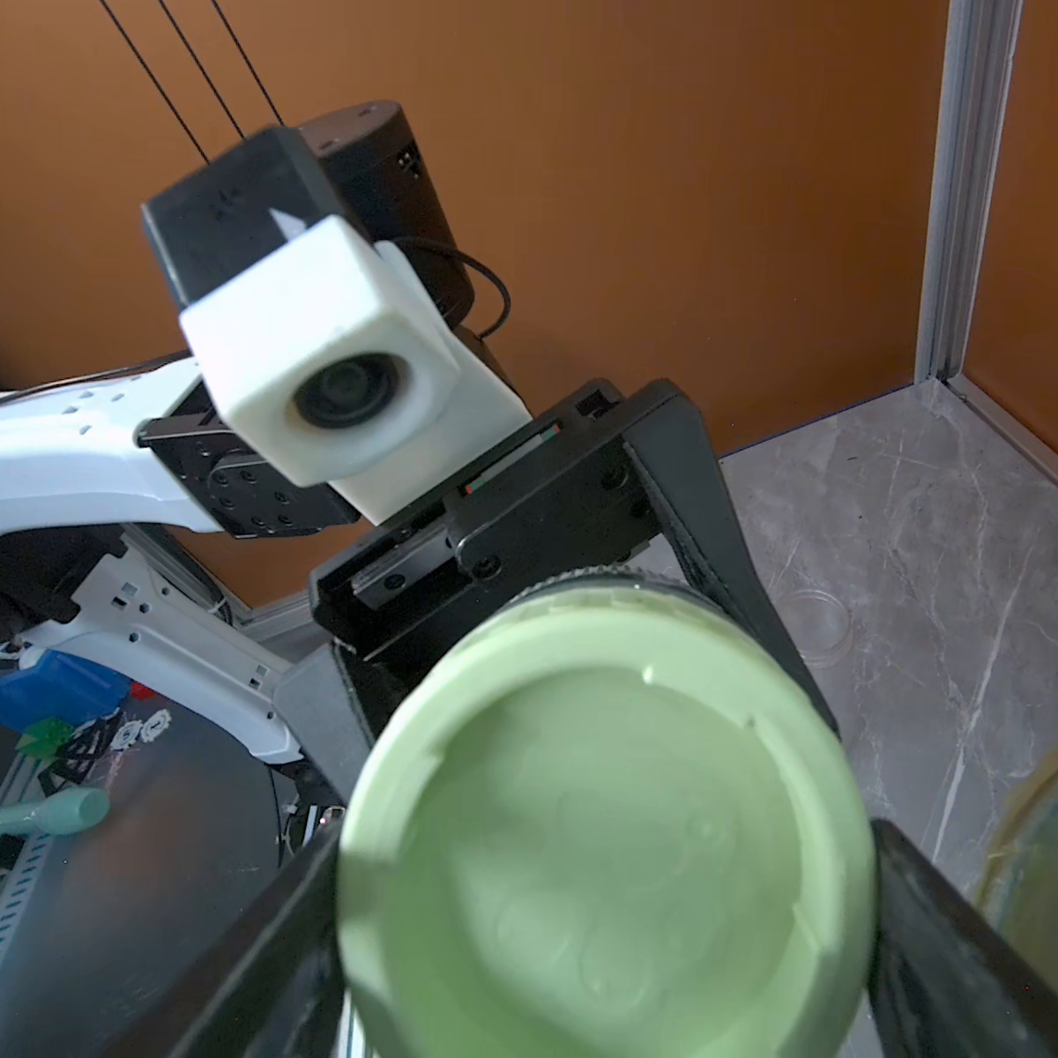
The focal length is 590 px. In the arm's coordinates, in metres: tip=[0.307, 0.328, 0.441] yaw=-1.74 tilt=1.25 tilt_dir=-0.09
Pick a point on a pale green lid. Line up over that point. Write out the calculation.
Pale green lid: at (604, 844)
Going straight down, the gripper lands at: (612, 854)
Error right in the picture ≈ 0.001 m
Error up in the picture ≈ -0.001 m
Picture right, in the arm's axes = (cos(yaw), sin(yaw)) = (cos(-1.74), sin(-1.74)) = (-0.168, -0.986)
Picture up, in the arm's axes = (-sin(yaw), cos(yaw)) = (0.986, -0.168)
Move = error right * picture right + error up * picture up = 0.001 * (-0.168, -0.986) + (-0.001) * (0.986, -0.168) = (-0.001, -0.001) m
Target = tip + move = (0.307, 0.328) + (-0.001, -0.001) = (0.306, 0.327) m
Distance to move = sqrt((-0.001)^2 + (-0.001)^2) = 0.001 m
Lined up before the move (within 0.02 m)? 0.001 < 0.02, so yes
